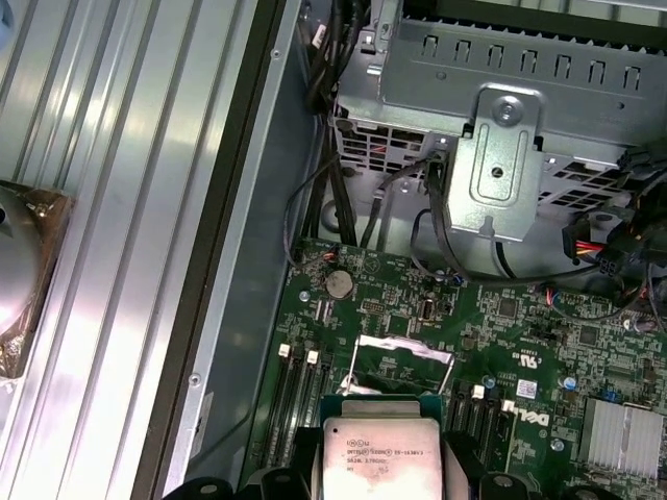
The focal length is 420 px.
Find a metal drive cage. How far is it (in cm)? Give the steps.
Pixel: (501, 134)
Edges: (337, 103), (647, 143)
Span in the image = sqrt((647 - 337)^2 + (143 - 103)^2) = 313 px
Physical span: about 17.2 cm
Depth = focal length * physical span / span in the image = 420 * 17.2 / 313 = 23.1 cm
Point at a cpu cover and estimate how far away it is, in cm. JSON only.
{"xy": [427, 351], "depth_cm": 29.8}
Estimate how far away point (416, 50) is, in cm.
23.6
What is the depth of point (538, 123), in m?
0.232
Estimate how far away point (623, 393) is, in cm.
29.0
